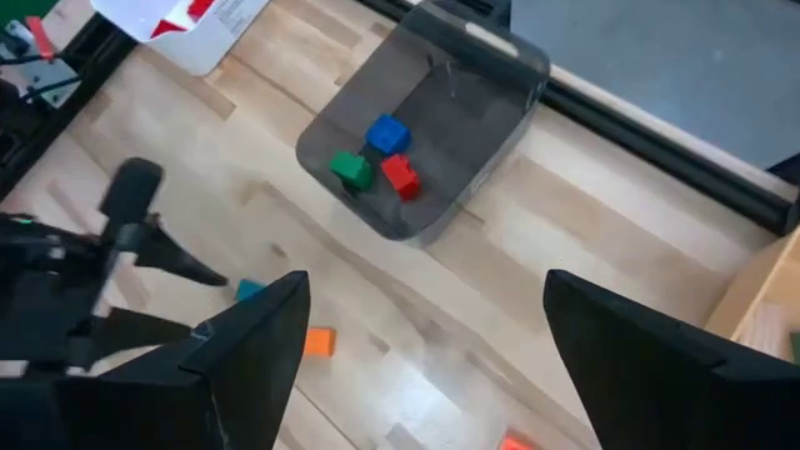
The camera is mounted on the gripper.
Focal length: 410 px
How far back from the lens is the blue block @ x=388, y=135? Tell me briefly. 15.7 inches.
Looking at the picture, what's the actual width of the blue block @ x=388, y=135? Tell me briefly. 1.6 inches wide.
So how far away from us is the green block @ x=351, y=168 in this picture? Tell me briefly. 15.1 inches or so.
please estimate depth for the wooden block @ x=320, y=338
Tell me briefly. Close to 14.8 inches.
